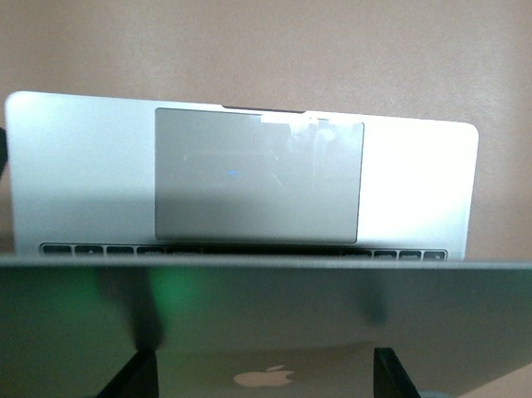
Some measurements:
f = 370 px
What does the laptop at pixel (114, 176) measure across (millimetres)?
93 mm

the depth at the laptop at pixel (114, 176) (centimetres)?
22.9 cm

